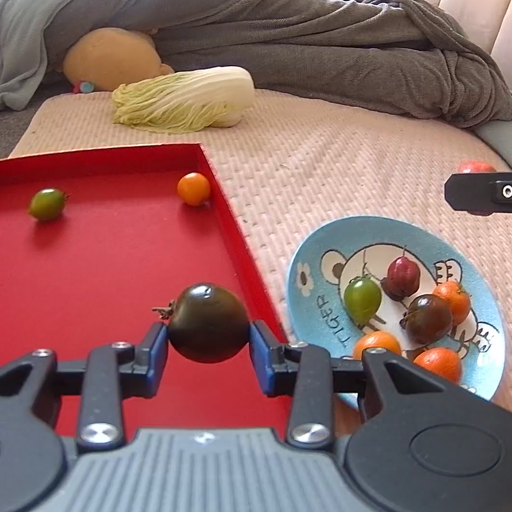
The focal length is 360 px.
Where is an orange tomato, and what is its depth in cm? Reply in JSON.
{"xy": [194, 188], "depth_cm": 33.8}
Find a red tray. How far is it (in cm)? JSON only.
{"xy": [80, 282], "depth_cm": 27.3}
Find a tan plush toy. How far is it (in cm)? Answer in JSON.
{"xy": [108, 59], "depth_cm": 53.5}
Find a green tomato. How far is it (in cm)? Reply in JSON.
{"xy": [363, 297], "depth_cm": 25.0}
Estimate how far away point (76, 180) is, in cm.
36.8
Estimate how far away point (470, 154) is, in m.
0.51
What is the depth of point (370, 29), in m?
0.57
